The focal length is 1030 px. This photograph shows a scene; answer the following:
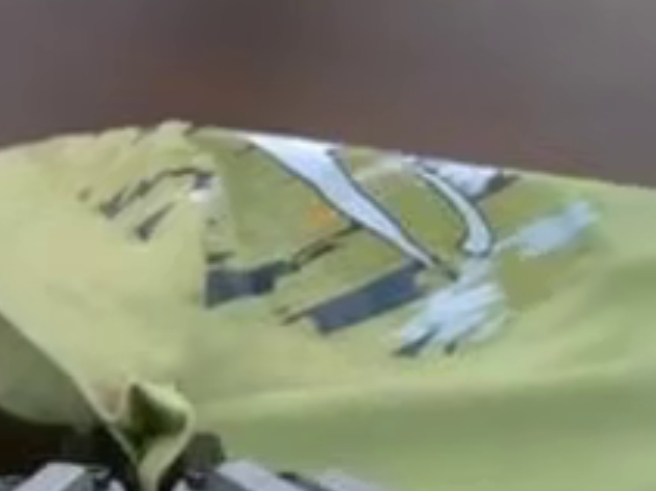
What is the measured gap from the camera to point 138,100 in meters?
0.351

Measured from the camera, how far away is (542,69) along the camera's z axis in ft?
1.538

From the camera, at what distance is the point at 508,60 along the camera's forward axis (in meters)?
0.463

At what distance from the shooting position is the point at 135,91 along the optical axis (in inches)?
13.88

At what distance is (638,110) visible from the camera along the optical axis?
0.480 m

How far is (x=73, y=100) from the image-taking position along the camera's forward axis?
0.337m

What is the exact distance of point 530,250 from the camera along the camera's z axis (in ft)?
1.107

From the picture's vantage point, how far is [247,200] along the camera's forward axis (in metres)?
0.310

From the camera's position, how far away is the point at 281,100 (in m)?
0.384
